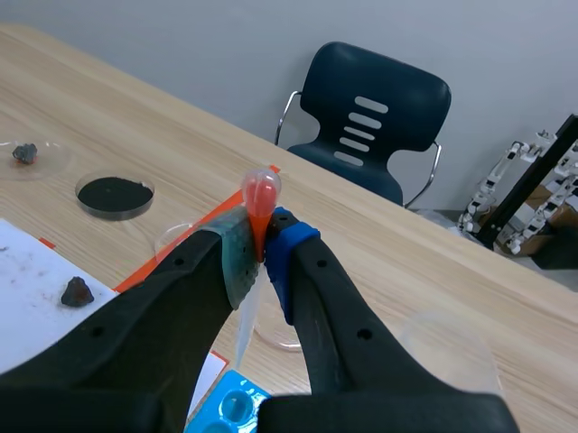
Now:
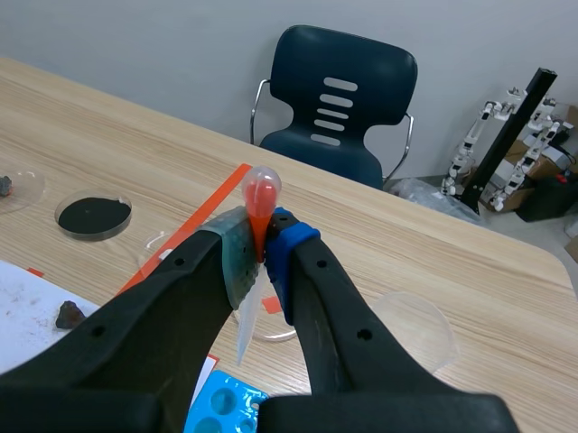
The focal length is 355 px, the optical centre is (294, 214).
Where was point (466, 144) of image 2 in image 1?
[488, 182]
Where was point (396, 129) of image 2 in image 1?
[422, 156]
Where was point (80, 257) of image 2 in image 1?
[95, 235]
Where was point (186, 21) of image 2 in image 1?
[226, 26]
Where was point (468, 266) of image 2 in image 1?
[497, 299]
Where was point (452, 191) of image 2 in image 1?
[469, 228]
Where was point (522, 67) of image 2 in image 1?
[554, 111]
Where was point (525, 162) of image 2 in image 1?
[547, 207]
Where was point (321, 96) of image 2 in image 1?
[350, 115]
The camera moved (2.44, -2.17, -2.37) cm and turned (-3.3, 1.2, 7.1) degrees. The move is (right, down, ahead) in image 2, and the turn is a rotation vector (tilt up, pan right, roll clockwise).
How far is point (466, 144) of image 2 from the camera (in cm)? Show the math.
Match in image 1: (488, 182)
Lens distortion: small
Without the rotation = (488, 182) rotated by (3.3, -1.2, -7.1) degrees = (473, 138)
Parallax in x = 473 - 466 = 7 px, too small to triangulate
Estimated depth: about 166.0 cm
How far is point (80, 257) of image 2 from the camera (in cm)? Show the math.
Match in image 1: (95, 235)
Lens distortion: small
Without the rotation = (95, 235) rotated by (3.3, -1.2, -7.1) degrees = (89, 240)
Parallax in y = 240 - 257 = -17 px
Pixels from centre = 240 - 214 = 26 px
Depth = (focal length * move down - pixels from centre * move ahead) / parallax = (355 * (-2.17) - 26 * (-2.37)) / (-17) = (-770.35 - (-61.62)) / (-17) = -708.73 / (-17) = 41.7 cm
